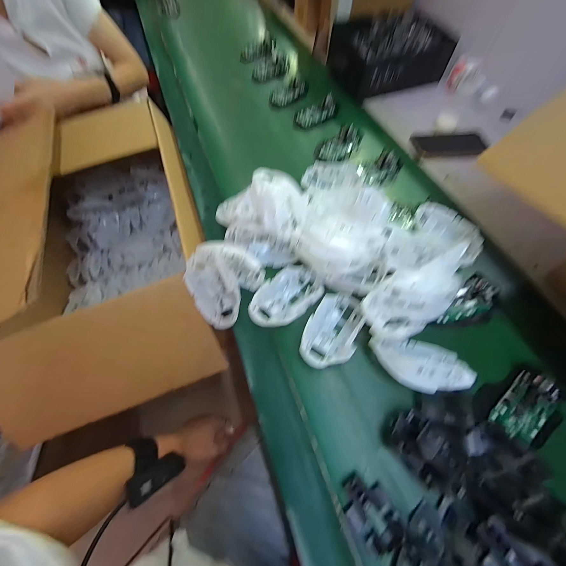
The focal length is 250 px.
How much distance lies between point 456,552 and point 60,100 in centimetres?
95.2

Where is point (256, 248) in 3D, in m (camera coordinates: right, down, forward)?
(-0.043, -0.056, 0.407)

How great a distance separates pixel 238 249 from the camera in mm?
391

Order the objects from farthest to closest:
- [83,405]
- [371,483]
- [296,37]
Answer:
[296,37] → [83,405] → [371,483]

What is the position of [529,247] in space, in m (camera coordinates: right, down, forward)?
(0.398, -0.057, 0.399)

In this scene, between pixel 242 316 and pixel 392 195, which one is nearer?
pixel 242 316

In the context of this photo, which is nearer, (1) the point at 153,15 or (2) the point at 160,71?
(2) the point at 160,71

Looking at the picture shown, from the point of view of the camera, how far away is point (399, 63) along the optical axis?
0.555 meters

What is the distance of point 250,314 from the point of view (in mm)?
341

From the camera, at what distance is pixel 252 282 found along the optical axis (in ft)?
1.251

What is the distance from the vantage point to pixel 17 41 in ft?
1.685

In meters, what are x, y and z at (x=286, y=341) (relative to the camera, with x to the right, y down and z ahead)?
(0.004, 0.084, 0.358)

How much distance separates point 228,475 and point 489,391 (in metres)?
0.421

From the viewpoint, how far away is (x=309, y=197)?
1.349ft

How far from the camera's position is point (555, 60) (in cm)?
45.3

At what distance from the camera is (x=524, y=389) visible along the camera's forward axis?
11.82 inches

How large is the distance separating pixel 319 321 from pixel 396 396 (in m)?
0.132

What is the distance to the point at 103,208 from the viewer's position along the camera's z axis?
68.1 centimetres

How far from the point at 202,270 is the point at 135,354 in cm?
17.6

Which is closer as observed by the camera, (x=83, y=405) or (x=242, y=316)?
(x=242, y=316)

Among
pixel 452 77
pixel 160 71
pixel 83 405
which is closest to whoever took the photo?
pixel 83 405

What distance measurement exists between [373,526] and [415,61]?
848mm

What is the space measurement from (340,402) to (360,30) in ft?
2.762
